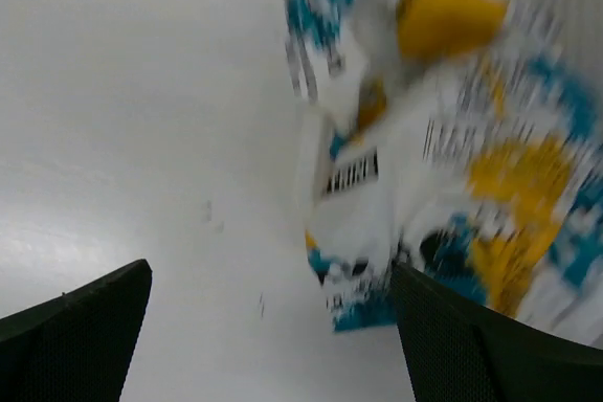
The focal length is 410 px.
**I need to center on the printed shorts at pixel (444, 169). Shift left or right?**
right

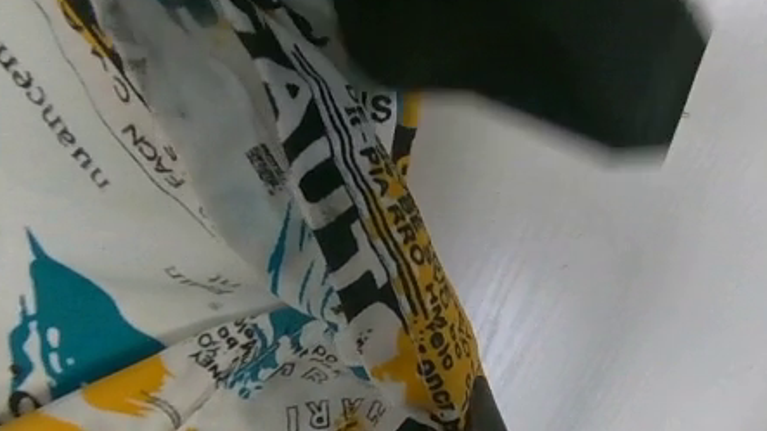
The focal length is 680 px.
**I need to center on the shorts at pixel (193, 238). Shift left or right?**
left

